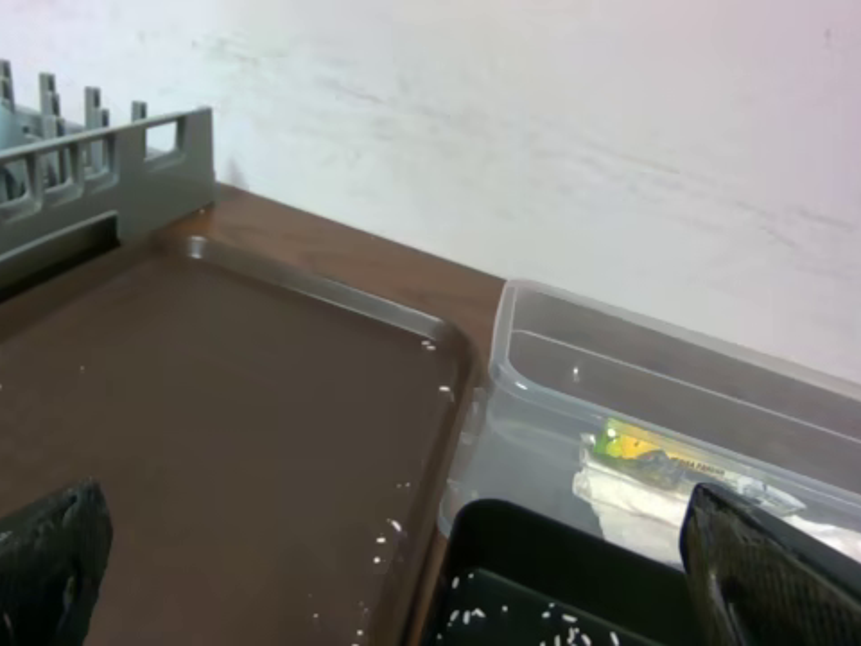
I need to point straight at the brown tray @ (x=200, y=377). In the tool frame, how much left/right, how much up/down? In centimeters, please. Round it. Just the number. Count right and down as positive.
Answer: -12, 12
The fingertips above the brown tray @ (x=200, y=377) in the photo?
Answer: no
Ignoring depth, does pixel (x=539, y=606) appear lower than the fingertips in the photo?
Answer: yes
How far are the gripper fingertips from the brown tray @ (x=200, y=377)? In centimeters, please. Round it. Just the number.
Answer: 30
